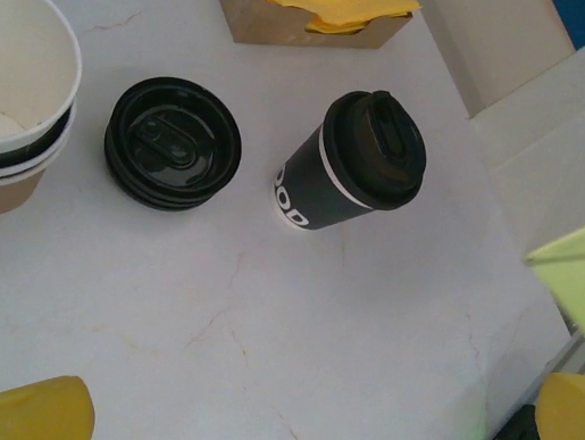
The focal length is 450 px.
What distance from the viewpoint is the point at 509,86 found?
24.77 inches

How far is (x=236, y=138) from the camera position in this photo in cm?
33.3

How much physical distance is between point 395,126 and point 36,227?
24.9cm

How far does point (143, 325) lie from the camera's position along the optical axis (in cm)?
30.6

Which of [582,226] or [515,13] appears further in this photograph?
[515,13]

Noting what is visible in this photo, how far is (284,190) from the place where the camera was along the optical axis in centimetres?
37.2

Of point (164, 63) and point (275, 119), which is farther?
point (275, 119)

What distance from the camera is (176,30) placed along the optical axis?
39.6cm

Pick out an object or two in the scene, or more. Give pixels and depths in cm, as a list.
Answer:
- coffee (354, 165): 30.3 cm

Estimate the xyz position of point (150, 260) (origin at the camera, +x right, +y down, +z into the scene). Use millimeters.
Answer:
(-102, 29, 322)

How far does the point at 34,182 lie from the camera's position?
254 millimetres

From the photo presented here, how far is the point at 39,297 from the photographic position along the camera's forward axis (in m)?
0.279

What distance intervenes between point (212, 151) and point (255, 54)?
0.147 metres

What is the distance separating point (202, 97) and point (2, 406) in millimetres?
278

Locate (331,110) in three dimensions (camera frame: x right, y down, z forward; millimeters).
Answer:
(28, -77, 319)

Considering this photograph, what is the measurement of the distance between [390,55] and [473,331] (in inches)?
13.53

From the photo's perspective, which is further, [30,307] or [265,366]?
[265,366]

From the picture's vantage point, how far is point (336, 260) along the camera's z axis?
1.348 feet
